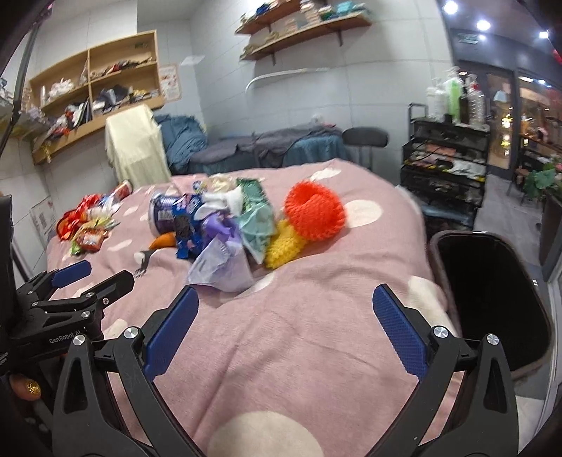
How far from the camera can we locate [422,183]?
2.096ft

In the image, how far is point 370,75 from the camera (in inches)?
41.59

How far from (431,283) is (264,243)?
0.210 meters

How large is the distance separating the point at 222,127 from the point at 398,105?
2.172m

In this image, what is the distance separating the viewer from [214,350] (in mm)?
133

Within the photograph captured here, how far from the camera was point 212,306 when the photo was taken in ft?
0.628

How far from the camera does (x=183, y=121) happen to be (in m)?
2.262

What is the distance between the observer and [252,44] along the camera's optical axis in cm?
133.4

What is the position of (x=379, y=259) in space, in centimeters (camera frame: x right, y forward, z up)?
(9.7, 20.7, -3.3)

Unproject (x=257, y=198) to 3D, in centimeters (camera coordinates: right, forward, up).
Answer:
(-4.6, 35.3, 4.8)

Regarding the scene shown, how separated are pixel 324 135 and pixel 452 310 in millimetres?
1187

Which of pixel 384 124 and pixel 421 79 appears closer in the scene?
pixel 421 79

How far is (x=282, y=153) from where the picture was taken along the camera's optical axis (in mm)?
1037

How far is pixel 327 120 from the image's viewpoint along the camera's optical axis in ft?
4.804

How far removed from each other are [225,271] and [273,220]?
14.5 cm

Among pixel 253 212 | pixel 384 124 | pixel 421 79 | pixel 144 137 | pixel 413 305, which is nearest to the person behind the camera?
pixel 413 305

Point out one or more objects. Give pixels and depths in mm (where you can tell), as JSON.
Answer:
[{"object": "orange net", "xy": [314, 210]}, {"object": "yellow net", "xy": [284, 244]}, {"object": "black bin", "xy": [492, 295]}, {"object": "bag", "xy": [221, 264], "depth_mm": 195}]

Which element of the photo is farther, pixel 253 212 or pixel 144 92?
pixel 144 92
